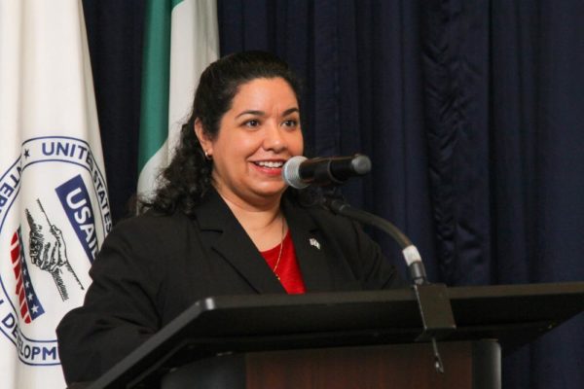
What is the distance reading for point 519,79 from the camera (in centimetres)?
549

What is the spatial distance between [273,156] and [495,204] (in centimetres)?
169

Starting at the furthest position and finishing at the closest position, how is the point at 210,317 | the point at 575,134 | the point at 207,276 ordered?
the point at 575,134 → the point at 207,276 → the point at 210,317

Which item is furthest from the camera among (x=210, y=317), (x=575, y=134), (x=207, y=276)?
(x=575, y=134)

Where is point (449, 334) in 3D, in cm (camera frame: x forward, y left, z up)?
(250, -22, -19)

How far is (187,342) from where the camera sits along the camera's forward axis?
7.63 feet

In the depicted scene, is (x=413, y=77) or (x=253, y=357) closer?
(x=253, y=357)

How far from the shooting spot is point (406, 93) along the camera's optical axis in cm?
560

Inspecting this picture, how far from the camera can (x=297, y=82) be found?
4.33 meters

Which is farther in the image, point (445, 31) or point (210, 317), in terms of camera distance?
point (445, 31)

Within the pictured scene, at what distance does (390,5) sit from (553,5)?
52cm

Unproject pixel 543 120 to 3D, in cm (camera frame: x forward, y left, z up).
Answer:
(539, -76, 22)

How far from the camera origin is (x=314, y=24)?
18.4ft

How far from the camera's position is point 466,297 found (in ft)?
8.20

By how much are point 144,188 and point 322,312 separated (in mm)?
2839

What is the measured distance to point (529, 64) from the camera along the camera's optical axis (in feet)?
18.0

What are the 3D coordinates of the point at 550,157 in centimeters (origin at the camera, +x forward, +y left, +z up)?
(534, -77, 11)

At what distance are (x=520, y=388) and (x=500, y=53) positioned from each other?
1.03m

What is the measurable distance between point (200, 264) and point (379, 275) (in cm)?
62

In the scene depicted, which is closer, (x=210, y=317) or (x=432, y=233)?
(x=210, y=317)

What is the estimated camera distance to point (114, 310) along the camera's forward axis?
345 centimetres

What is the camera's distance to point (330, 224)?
434cm

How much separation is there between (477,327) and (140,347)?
1.70 feet
